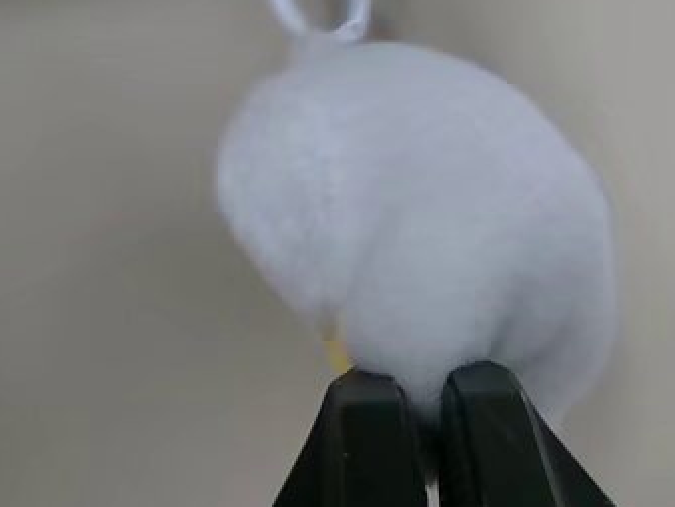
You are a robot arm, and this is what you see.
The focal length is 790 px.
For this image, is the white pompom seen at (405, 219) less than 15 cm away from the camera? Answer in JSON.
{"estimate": true}
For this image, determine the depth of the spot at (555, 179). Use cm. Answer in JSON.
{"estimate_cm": 9.8}
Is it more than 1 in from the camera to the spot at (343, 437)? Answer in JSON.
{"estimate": true}
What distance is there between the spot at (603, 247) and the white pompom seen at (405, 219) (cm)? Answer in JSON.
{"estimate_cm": 2.8}
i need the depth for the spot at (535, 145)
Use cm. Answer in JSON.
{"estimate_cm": 9.9}
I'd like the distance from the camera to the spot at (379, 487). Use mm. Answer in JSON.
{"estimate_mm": 68}
